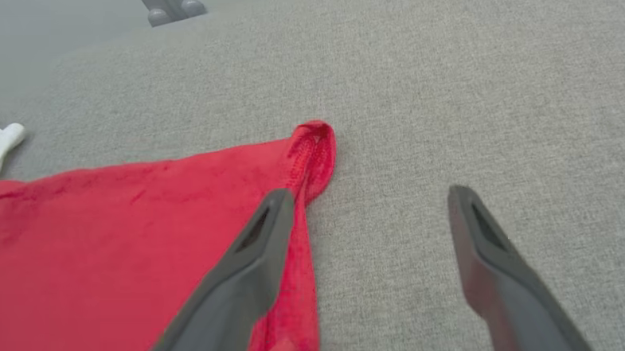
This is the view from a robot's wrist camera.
Q: Tell me: the spot at [350, 298] or the spot at [202, 147], which is nearer the camera?
A: spot at [350, 298]
Q: Can you tell how far the spot at [404, 233] is from the camera (mm)? Digits only.
A: 202
Q: Give the depth of the spot at [41, 350] relative to the camera. (Unit: mm) Digits only.
A: 226
Q: Let me know the depth of the spot at [191, 35]. (Unit: mm) Digits only.
A: 387
Q: Tell me whether the spot at [107, 64] is closer to the camera than the spot at [407, 238]. (Y/N)
A: N
Q: Estimate, in the real 3D scene, the distance from the spot at [404, 233] to the spot at [350, 298]. (Unit: mm) Digits only.
A: 43
